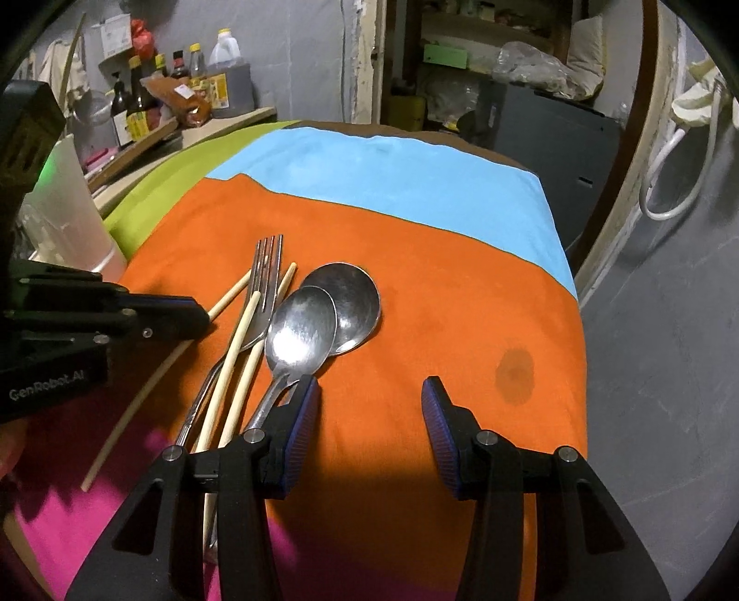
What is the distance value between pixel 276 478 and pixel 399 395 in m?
0.068

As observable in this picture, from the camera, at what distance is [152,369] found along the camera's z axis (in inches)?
4.72

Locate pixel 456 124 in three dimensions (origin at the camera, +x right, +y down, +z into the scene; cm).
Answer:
(53.7, -110.9, 138.4)

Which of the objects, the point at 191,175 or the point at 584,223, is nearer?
the point at 191,175

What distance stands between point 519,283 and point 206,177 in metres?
0.299

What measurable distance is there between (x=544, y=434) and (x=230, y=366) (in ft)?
0.490

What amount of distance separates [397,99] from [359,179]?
1392mm

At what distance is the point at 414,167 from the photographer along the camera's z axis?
25.1cm

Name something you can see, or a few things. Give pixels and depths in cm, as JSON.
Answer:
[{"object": "spoons", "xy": [324, 319], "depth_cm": 12.9}]

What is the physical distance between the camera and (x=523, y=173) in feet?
0.884

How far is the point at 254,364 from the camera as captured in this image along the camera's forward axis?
0.123 meters

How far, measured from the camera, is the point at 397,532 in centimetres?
8.2

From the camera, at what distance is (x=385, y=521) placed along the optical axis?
0.278 ft

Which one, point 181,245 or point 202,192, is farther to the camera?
point 202,192

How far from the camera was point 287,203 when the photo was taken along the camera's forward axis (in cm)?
21.0

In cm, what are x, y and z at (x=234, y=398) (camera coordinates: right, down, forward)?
(-5.8, 3.9, 11.1)

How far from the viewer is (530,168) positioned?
2.593 ft

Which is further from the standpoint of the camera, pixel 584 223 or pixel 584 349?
pixel 584 223
